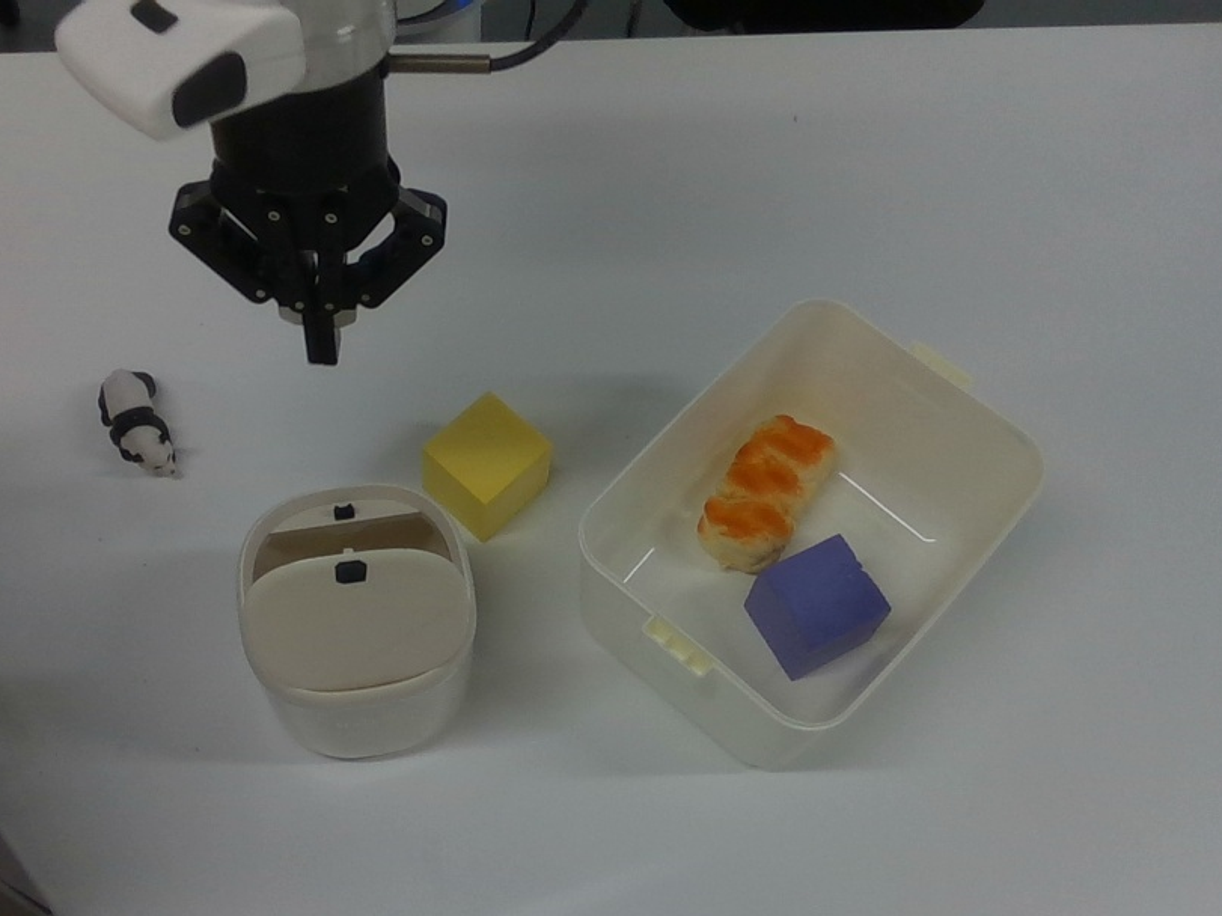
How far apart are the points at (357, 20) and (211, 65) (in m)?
0.06
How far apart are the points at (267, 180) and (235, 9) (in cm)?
8.5
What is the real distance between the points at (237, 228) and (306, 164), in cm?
9.5
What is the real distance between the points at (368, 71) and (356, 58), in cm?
2.8
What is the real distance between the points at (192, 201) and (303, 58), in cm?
12.7
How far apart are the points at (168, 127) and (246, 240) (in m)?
0.15
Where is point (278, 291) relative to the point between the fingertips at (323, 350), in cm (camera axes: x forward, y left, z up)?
-4.0, 1.7, 2.3
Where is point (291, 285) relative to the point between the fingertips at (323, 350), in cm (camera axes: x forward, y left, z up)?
-5.1, 0.8, 2.3
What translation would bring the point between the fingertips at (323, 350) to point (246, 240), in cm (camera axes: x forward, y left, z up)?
-4.7, 3.1, 4.6
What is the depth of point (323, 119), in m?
0.54
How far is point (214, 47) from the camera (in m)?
0.48
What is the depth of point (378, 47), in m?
0.52
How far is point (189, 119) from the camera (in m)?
0.49
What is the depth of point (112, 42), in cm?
48.6
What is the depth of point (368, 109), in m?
0.55
